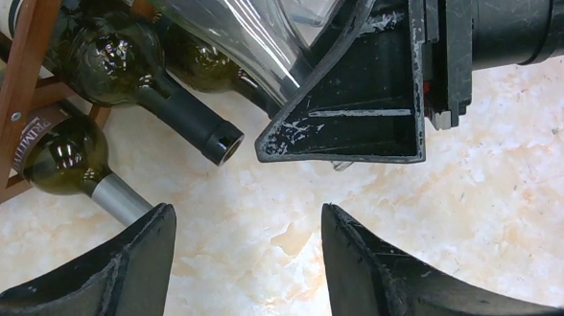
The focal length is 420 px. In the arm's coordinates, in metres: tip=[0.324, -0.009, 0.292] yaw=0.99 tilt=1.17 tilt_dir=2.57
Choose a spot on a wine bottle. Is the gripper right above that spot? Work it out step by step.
Wine bottle: at (60, 156)
Spot straight below the gripper: (250, 264)
Gap right in the image ≈ -0.154 m
Gap up in the image ≈ 0.077 m
Image right, in the arm's axes = (cos(yaw), sin(yaw)) = (cos(0.99), sin(0.99)) = (0.549, 0.836)
Image up, in the arm's axes = (-sin(yaw), cos(yaw)) = (-0.836, 0.549)
Move = gap right * image right + gap up * image up = -0.154 * (0.549, 0.836) + 0.077 * (-0.836, 0.549) = (-0.149, -0.086) m
Goal = tip + move = (0.324, -0.009) + (-0.149, -0.086) = (0.175, -0.095) m
Length of the move = sqrt((-0.149)^2 + (-0.086)^2) = 0.172 m
Lined up (within 0.02 m)? 0.172 >= 0.02, so no
